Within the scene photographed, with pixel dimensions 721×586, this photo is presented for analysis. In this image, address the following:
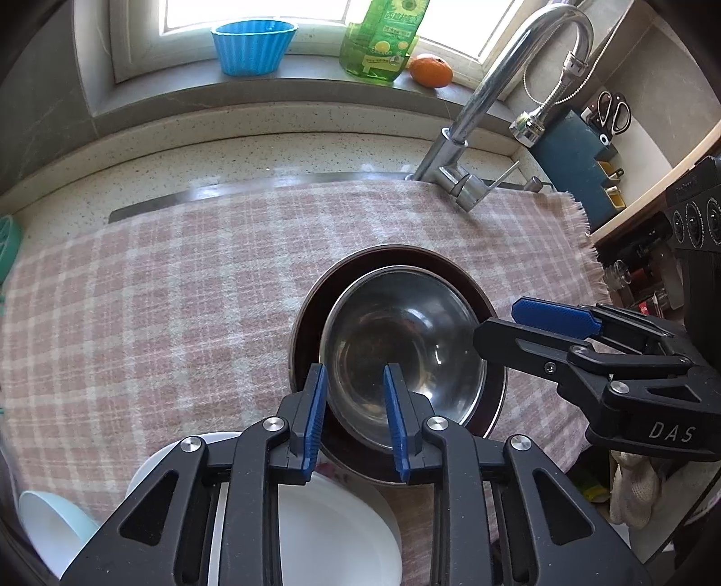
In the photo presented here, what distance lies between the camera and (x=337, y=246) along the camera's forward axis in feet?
0.811

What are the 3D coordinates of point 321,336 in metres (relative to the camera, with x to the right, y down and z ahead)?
(-0.017, 0.019, 0.140)

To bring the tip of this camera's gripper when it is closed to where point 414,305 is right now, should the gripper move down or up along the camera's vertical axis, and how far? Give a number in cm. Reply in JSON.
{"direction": "up", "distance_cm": 3.1}

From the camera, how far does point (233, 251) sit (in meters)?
0.219

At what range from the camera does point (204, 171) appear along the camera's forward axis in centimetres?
27.9

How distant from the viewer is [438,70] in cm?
31.6

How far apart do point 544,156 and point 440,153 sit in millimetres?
404

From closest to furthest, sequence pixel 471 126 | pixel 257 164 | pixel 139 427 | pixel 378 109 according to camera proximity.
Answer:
pixel 139 427
pixel 471 126
pixel 257 164
pixel 378 109

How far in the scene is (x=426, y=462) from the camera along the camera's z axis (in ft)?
0.220

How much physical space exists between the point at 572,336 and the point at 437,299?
94 millimetres

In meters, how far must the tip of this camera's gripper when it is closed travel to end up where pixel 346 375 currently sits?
0.039

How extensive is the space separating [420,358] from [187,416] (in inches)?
6.85

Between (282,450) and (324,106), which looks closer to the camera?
(282,450)

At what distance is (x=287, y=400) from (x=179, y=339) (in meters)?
0.139

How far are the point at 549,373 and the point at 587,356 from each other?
18 millimetres

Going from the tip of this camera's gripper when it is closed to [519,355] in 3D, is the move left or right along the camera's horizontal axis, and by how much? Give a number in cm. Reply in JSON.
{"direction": "right", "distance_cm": 6.9}

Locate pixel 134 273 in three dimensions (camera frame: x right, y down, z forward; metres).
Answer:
(-0.193, -0.023, 0.184)

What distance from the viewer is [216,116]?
0.265 meters

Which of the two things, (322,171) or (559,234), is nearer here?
(322,171)

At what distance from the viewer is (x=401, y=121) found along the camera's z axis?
1.222 feet

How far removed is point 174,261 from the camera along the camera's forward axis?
0.658 feet

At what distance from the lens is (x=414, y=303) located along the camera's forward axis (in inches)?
7.07

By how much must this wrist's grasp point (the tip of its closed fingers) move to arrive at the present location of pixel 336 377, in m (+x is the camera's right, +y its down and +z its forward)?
(-0.011, 0.011, 0.026)

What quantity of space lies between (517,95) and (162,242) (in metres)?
0.731

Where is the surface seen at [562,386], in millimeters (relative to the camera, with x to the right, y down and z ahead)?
(82, 35, 84)

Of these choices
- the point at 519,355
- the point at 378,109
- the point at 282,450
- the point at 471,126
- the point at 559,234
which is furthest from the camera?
the point at 559,234

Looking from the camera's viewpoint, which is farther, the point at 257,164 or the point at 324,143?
the point at 324,143
